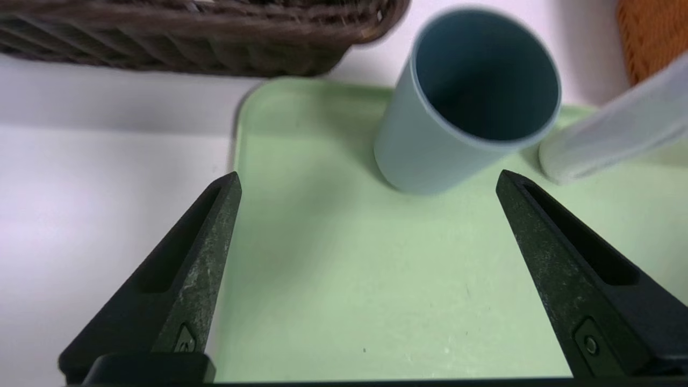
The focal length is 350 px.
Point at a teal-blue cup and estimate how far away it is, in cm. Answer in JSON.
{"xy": [457, 107], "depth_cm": 23.1}
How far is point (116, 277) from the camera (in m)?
0.215
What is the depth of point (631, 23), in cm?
30.4
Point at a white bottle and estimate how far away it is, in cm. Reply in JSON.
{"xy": [607, 139], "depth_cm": 21.1}
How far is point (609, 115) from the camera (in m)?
0.207
